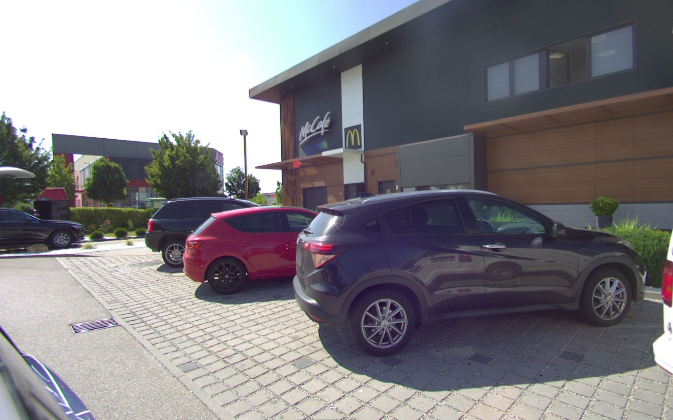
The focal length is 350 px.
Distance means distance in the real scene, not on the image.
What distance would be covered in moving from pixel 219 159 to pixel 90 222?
4915cm

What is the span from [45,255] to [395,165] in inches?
564

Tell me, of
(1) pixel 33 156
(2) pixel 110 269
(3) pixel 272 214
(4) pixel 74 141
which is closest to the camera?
(3) pixel 272 214

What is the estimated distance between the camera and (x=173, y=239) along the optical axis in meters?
8.79

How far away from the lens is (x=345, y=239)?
3.42 m

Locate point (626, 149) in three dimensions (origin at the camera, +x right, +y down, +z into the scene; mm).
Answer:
(9222, -1811, 10939)

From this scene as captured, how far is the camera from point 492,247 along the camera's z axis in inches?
141

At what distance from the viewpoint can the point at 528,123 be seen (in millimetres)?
12534

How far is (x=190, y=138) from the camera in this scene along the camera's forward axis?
25.1m

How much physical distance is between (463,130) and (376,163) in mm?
4839

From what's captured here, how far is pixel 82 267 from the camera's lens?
30.8 feet

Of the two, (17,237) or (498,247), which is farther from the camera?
(17,237)

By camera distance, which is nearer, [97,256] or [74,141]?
[97,256]

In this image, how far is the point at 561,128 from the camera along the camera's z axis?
1221 cm

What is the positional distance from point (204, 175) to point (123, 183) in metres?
30.2

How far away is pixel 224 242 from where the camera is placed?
19.4 ft

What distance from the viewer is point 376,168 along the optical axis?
1840 centimetres

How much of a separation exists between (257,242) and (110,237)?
54.5 feet

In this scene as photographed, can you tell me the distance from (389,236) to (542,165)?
1186 centimetres

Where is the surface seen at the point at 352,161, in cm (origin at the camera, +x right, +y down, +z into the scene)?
(118, -261, 1968)

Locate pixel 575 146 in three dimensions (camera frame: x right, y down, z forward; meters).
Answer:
(8.31, -2.09, 11.93)

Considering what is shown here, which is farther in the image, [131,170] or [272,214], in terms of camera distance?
[131,170]

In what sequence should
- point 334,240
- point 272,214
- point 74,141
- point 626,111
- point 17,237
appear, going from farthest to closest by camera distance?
point 74,141 → point 17,237 → point 626,111 → point 272,214 → point 334,240
